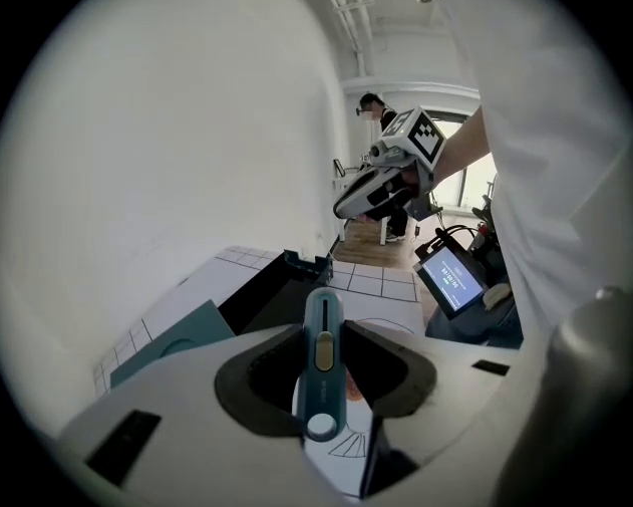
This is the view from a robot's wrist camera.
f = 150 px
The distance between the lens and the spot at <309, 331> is 11.2 cm.
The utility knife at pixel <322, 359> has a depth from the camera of 9.7 cm.
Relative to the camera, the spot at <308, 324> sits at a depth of 11.6 cm.
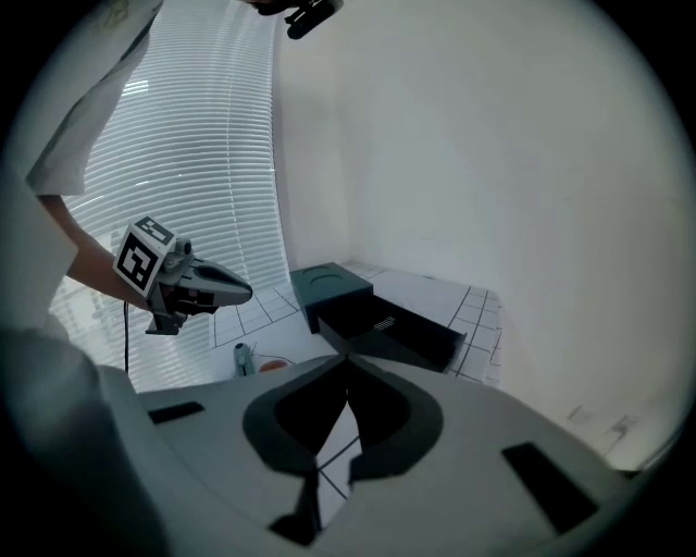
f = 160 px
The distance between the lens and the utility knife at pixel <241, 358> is 23.5 cm.
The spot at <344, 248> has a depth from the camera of 73.8 cm.
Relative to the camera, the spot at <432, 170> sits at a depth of 39.6 cm.
